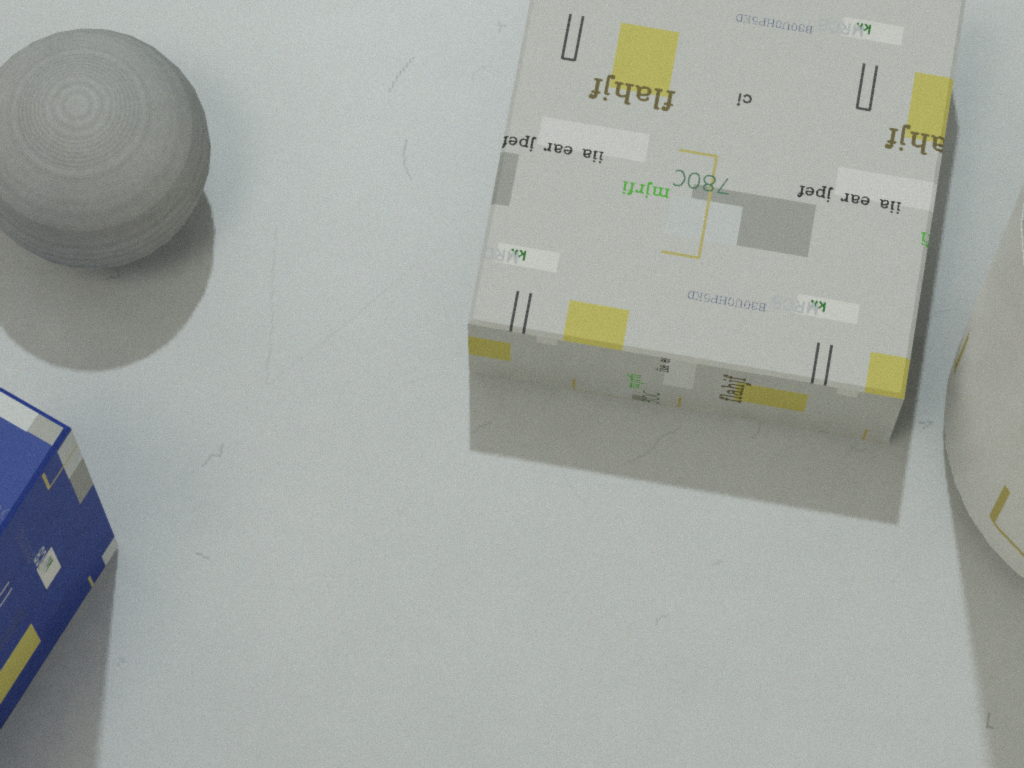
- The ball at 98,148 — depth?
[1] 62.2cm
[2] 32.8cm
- 1
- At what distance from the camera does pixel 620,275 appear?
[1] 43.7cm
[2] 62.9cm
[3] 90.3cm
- 2
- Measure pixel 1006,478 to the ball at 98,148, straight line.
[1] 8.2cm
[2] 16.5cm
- 2
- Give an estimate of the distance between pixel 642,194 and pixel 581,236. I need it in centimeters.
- 1.3cm.
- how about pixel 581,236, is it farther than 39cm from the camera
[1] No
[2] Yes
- 2
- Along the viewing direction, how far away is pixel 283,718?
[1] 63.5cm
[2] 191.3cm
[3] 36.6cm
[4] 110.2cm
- 1
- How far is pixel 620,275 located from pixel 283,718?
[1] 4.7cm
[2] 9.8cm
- 2
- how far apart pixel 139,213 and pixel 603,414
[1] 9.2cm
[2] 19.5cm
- 1
